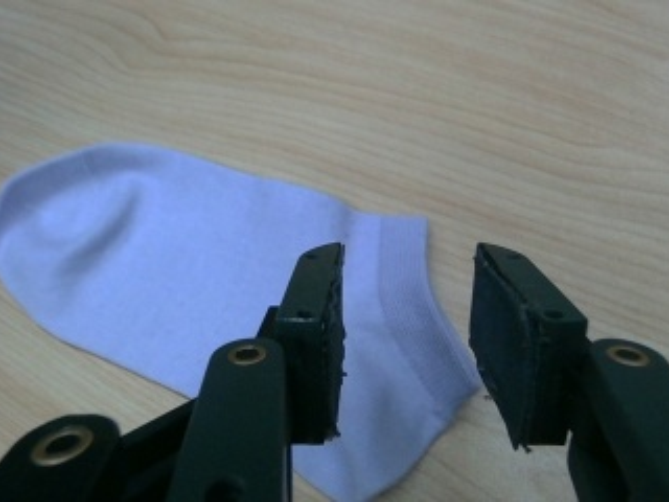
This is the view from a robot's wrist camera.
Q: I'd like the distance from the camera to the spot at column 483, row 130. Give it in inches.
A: 7.3 inches.
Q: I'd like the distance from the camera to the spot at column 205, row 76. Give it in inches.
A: 8.8 inches.
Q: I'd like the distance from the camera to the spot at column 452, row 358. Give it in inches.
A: 5.5 inches.
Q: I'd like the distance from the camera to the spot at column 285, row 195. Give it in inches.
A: 7.1 inches.
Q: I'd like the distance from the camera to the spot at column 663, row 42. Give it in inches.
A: 7.7 inches.
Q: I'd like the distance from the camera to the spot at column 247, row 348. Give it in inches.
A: 2.8 inches.
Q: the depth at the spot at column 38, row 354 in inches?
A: 6.4 inches.
